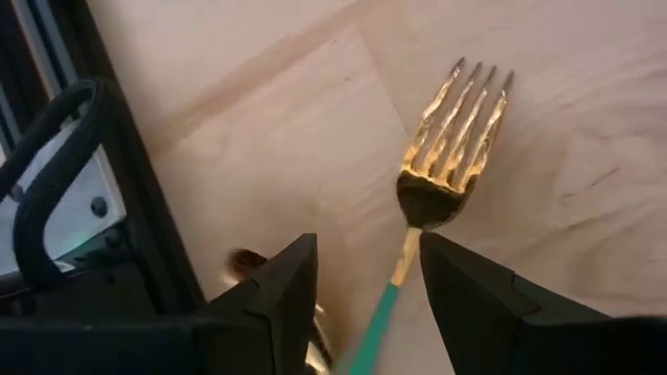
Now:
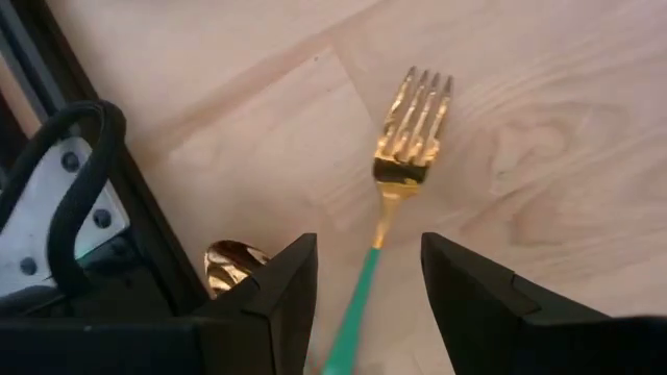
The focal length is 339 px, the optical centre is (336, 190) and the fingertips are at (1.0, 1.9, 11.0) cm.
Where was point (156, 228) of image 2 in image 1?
[155, 222]
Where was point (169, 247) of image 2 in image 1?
[166, 244]
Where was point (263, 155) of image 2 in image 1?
[272, 150]
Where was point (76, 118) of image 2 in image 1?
[82, 97]
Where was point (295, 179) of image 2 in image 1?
[305, 181]
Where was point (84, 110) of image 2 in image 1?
[84, 90]
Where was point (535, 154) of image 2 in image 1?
[618, 173]
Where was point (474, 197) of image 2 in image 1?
[526, 223]
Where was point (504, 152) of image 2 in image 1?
[573, 167]
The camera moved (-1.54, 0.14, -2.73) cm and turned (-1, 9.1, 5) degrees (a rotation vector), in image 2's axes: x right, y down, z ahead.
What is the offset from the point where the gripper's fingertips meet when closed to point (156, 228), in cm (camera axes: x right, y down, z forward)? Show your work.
Match in image 1: (155, 222)
Lens distortion: small
With the camera's turn undone = (155, 222) rotated by (1, -9.1, -5) degrees = (83, 239)
Shift in x = 83 - 156 = -73 px
Pixels from centre = 83 - 336 = -253 px
Depth = (focal length * move right - pixels from centre * move ahead) / shift = (339 * (-1.54) - (-253) * (-2.73)) / (-73) = (-522.06 - 690.69) / (-73) = -1212.75 / (-73) = 16.6 cm
Right of the camera = (x - centre x) * depth / focal length = (156 - 336) * 16.6 / 339 = -8.8 cm
Down from the camera = (y - centre y) * depth / focal length = (228 - 190) * 16.6 / 339 = 1.9 cm
From the fingertips = (right, down, depth) - fingertips = (-8.8, 1.9, 16.6) - (1.0, 1.9, 11.0) = (-9.8, 0.0, 5.6) cm
Is that point where the fingertips would close? no
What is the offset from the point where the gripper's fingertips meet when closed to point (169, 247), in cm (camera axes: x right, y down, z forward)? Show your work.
Match in image 1: (166, 244)
Lens distortion: small
With the camera's turn undone = (166, 244) rotated by (1, -9.1, -5) degrees = (99, 262)
Shift in x = 99 - 169 = -70 px
Pixels from centre = 99 - 336 = -237 px
Depth = (focal length * move right - pixels from centre * move ahead) / shift = (339 * (-1.54) - (-237) * (-2.73)) / (-70) = (-522.06 - 647.01) / (-70) = -1169.07 / (-70) = 16.7 cm
Right of the camera = (x - centre x) * depth / focal length = (169 - 336) * 16.7 / 339 = -8.2 cm
Down from the camera = (y - centre y) * depth / focal length = (247 - 190) * 16.7 / 339 = 2.8 cm
From the fingertips = (right, down, depth) - fingertips = (-8.2, 2.8, 16.7) - (1.0, 1.9, 11.0) = (-9.2, 0.9, 5.7) cm
Is that point where the fingertips would close? no
